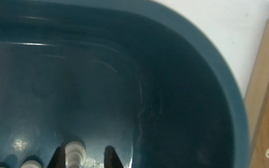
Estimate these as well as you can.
**Question:** Find the distance between the upright white pawn @ x=75, y=160 and point x=74, y=42. (in millimetres) No need to be exact. Write numbers in words.
**Answer:** Seventy-two millimetres

**Question:** How far off is point x=233, y=20 from point x=62, y=83? (in millimetres) No need to be exact. Write numbers in words.
**Answer:** One hundred twenty-five millimetres

**Question:** What is the depth value of point x=180, y=82? (in millimetres) No need to be exact. Write numbers in words.
**Answer:** Eighty-eight millimetres

